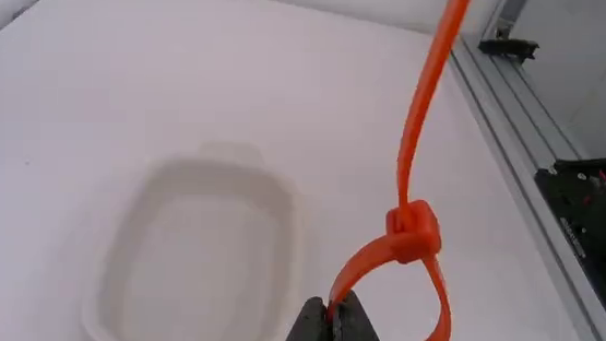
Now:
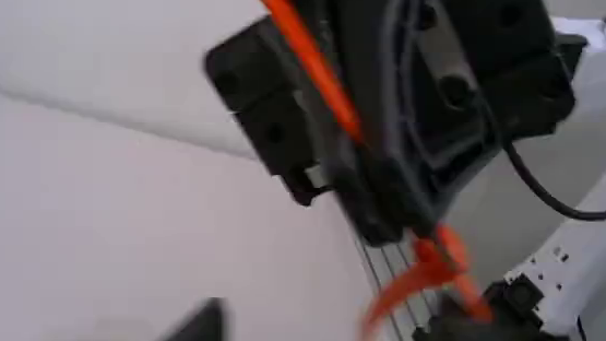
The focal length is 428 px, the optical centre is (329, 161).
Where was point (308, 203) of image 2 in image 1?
moved
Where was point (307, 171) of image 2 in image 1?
moved
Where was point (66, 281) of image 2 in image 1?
[178, 109]
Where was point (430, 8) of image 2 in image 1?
moved
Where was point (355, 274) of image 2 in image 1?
[467, 123]
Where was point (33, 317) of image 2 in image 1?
[153, 136]
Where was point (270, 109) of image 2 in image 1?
moved
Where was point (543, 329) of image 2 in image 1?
moved
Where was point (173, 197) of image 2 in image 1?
[273, 44]
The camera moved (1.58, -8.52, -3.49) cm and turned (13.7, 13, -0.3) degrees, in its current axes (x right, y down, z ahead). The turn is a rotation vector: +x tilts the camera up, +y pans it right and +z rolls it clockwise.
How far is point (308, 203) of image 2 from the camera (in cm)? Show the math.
In image 1: it moved, so can't triangulate
Depth ~ 16.2 cm
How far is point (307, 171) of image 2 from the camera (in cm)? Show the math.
In image 1: it moved, so can't triangulate
Depth ~ 15.7 cm
